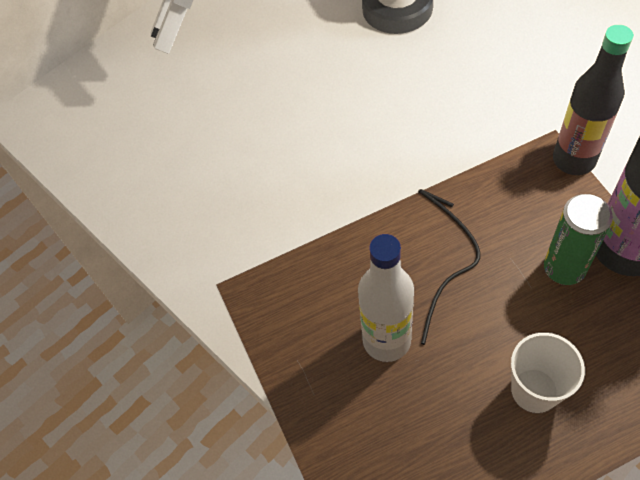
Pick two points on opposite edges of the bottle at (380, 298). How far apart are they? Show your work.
Actual size ≈ 5.7 cm
Endpoints: (359, 298), (413, 298)
Size in the image = 413 − 359 = 54 px
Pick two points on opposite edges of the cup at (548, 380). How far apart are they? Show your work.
Actual size ≈ 8.2 cm
Endpoints: (548, 333), (548, 409)
Size in the image = 409 − 333 = 76 px
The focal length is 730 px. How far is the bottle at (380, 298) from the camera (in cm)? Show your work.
Distance from the camera = focal length × actual size / size in the image = 730 × 5.7 / 54 = 77.1 cm
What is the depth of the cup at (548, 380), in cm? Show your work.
Distance from the camera = focal length × actual size / size in the image = 730 × 8.2 / 76 = 78.8 cm
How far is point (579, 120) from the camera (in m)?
0.907
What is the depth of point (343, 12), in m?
1.192
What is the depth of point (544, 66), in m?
1.097
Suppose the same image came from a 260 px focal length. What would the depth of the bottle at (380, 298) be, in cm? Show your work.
Distance from the camera = focal length × actual size / size in the image = 260 × 5.7 / 54 = 27.4 cm
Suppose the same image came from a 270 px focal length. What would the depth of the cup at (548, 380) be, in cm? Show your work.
Distance from the camera = focal length × actual size / size in the image = 270 × 8.2 / 76 = 29.1 cm
